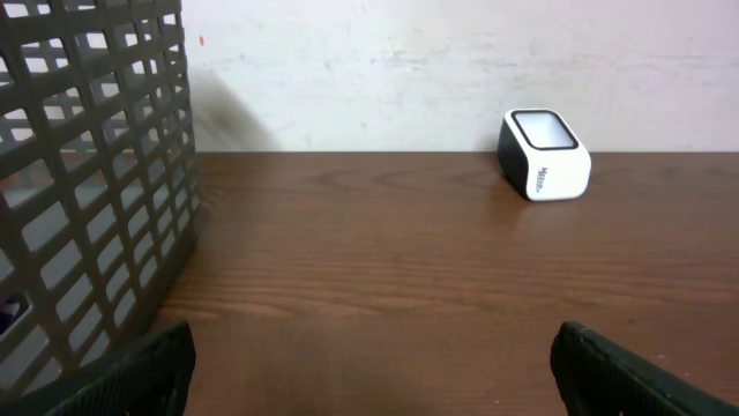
How far in front of the end effector tip, along its axis, is the scanner? Measure in millimeters. Leave out the unit. 379
Could you tell me how far to the left or right the scanner is from the fingers? Measure in millimeters. Leave out the unit. Use signs: + is left. -214
